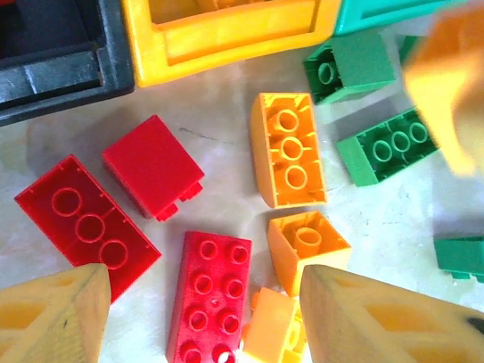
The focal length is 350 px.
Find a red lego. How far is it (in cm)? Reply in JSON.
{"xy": [209, 298], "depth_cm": 16.8}
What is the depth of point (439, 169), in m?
0.244
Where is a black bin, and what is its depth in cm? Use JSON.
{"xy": [23, 80], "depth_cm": 14.7}
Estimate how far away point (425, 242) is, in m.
0.228
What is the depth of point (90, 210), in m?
0.163
